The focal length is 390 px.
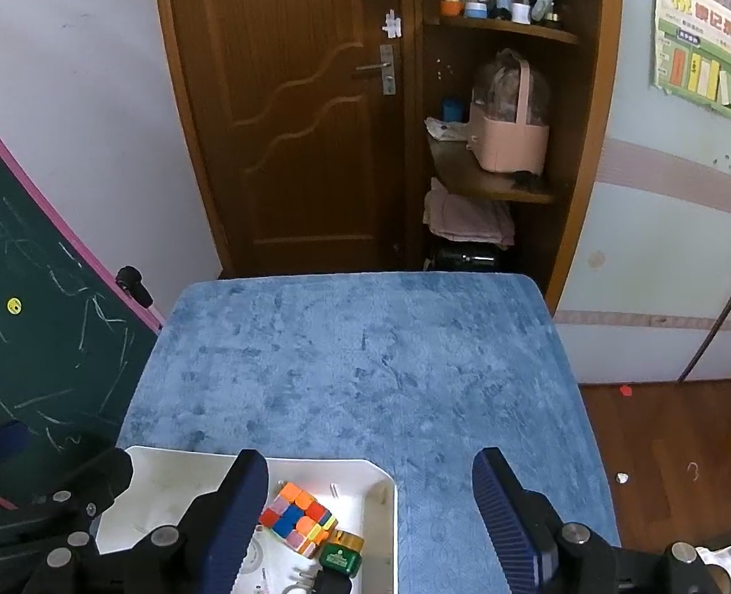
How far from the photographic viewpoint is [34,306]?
1.643ft

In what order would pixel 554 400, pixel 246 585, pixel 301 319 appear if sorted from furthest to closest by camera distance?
pixel 301 319 > pixel 554 400 > pixel 246 585

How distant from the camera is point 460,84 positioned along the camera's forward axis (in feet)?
3.852

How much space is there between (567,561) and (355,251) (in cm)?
164.5

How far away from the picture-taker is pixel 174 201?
130.8 cm

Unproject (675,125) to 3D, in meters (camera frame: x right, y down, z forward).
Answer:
(0.686, -0.423, 0.626)

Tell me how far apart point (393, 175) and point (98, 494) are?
145.7cm

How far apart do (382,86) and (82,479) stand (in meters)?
1.379

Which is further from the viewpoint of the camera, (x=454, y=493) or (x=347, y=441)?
(x=347, y=441)

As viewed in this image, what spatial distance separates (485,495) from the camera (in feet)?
0.317

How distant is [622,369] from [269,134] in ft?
5.018

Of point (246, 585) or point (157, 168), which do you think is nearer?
point (246, 585)

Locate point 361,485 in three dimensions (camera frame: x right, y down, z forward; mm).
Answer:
(-4, 193, 375)

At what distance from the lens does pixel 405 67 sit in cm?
115.8

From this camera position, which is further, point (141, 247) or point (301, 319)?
point (141, 247)

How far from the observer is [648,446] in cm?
102.9

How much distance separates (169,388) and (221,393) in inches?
3.56

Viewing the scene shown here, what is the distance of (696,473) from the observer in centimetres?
91.1

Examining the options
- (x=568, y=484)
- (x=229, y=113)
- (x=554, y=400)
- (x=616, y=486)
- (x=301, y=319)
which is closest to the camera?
(x=568, y=484)

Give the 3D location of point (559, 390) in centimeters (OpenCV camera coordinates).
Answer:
(26.5, 12.1, 48.1)

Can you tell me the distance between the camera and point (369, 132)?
4.388 ft

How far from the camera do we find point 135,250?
109.5 centimetres

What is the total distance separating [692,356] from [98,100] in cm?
212.5
